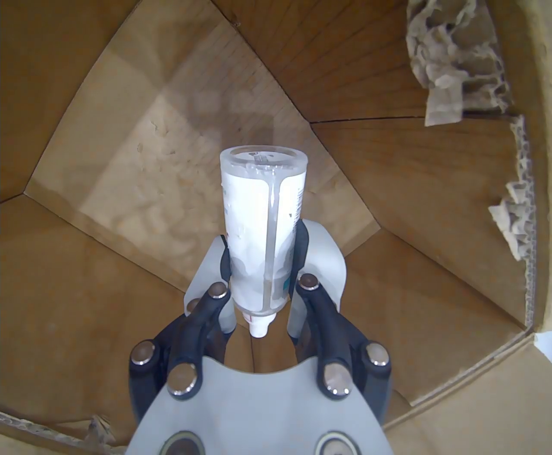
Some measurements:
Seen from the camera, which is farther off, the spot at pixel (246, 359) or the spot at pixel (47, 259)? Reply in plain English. Comparing how far the spot at pixel (246, 359) and the spot at pixel (47, 259) are from the camera, the farther is the spot at pixel (246, 359).
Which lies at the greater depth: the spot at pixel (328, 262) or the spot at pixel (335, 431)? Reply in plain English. Comparing how far the spot at pixel (328, 262) and the spot at pixel (335, 431) are from the camera, the farther is the spot at pixel (328, 262).
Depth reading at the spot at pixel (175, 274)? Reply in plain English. The spot at pixel (175, 274) lies at roughly 23.3cm from the camera.
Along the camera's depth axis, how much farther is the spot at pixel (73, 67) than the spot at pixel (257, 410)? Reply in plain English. Compared with the spot at pixel (257, 410), the spot at pixel (73, 67) is farther from the lens by 6.4cm.
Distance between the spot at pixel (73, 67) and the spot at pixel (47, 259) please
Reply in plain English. Going straight from the spot at pixel (73, 67) to the spot at pixel (47, 259) covers 13.8cm.
